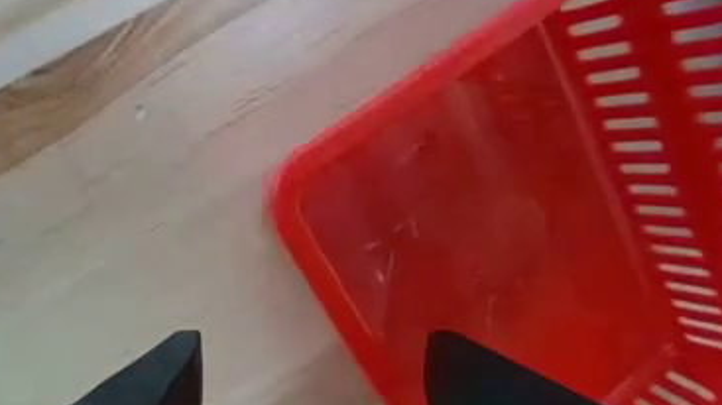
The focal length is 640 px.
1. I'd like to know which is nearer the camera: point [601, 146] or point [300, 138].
point [300, 138]
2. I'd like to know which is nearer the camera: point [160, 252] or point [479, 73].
point [160, 252]
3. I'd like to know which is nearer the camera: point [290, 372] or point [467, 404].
point [467, 404]
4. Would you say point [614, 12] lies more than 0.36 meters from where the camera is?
No.
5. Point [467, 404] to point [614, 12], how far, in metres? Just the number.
0.122
